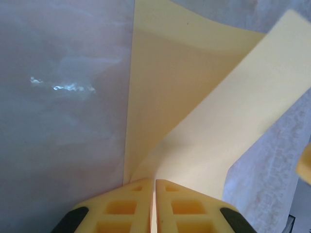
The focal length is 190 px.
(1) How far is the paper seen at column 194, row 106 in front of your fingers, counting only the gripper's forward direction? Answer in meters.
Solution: 0.027 m
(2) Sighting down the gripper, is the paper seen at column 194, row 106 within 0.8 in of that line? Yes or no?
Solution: no
